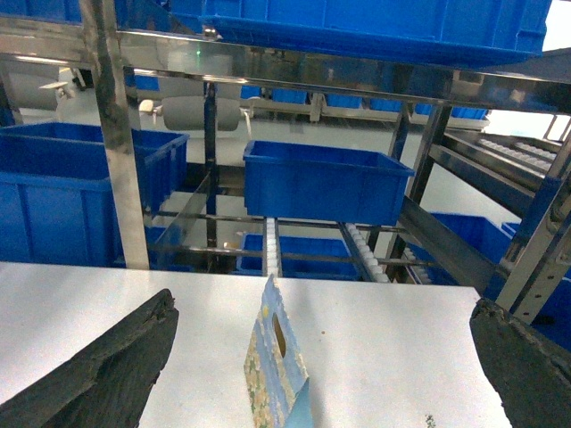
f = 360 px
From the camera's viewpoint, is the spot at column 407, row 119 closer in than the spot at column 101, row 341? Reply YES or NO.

NO

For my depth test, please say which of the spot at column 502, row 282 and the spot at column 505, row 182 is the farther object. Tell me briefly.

I'd go with the spot at column 505, row 182.

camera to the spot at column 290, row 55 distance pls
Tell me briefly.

Estimated at 406 mm.

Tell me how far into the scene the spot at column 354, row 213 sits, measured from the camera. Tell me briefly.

About 1022 mm from the camera.

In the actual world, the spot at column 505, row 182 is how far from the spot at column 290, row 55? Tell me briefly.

My estimate is 638 mm.

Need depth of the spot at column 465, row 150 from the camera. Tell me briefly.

It's roughly 1041 mm from the lens.

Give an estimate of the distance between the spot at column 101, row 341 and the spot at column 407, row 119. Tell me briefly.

About 1208 mm apart.

